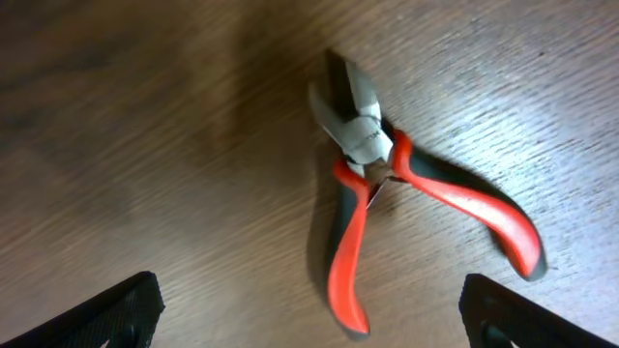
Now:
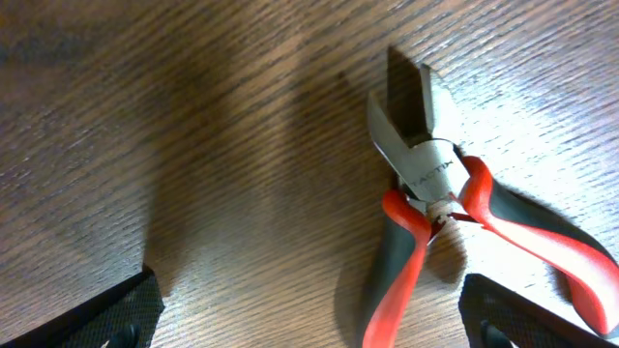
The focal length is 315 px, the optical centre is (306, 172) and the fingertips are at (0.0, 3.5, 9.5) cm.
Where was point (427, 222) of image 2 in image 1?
[365, 181]
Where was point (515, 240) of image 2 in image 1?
[438, 194]
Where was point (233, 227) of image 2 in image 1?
[221, 196]
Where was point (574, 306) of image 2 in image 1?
[507, 258]
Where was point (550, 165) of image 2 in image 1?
[467, 137]
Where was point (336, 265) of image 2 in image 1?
[304, 224]
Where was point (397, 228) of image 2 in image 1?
[342, 188]
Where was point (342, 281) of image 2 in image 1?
[311, 239]
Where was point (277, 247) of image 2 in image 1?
[254, 211]
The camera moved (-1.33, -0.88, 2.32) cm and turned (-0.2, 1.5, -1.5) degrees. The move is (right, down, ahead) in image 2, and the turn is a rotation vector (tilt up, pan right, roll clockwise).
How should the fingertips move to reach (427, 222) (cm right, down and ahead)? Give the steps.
Same point in image 1: (365, 181)
Lens distortion: small
Without the rotation = (365, 181) rotated by (0.2, -1.5, 1.5) degrees = (356, 181)
Parallax in x = 356 − 427 = -71 px
Pixels from centre = 356 − 306 = 50 px
Depth = (focal length × move right − pixels from centre × move ahead) / parallax = (315 × (-1.33) − 50 × 2.32) / (-71) = (-418.95 − 116) / (-71) = -534.95 / (-71) = 7.5 cm
Right of the camera = (x − centre x) × depth / focal length = (427 − 306) × 7.5 / 315 = 2.9 cm
Down from the camera = (y − centre y) × depth / focal length = (222 − 172) × 7.5 / 315 = 1.2 cm
Offset = (right, down, depth) − fingertips = (2.9, 1.2, 7.5) − (0.0, 3.5, 9.5) = (2.9, -2.3, -2.0) cm
Between the fingers? no
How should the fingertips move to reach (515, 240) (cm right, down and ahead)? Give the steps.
Same point in image 1: (438, 194)
Lens distortion: small
Without the rotation = (438, 194) rotated by (0.2, -1.5, 1.5) degrees = (428, 196)
Parallax in x = 428 − 515 = -87 px
Pixels from centre = 428 − 306 = 122 px
Depth = (focal length × move right − pixels from centre × move ahead) / parallax = (315 × (-1.33) − 122 × 2.32) / (-87) = (-418.95 − 283.04) / (-87) = -701.99 / (-87) = 8.1 cm
Right of the camera = (x − centre x) × depth / focal length = (515 − 306) × 8.1 / 315 = 5.4 cm
Down from the camera = (y − centre y) × depth / focal length = (240 − 172) × 8.1 / 315 = 1.7 cm
Offset = (right, down, depth) − fingertips = (5.4, 1.7, 8.1) − (0.0, 3.5, 9.5) = (5.4, -1.8, -1.4) cm
Between the fingers? no
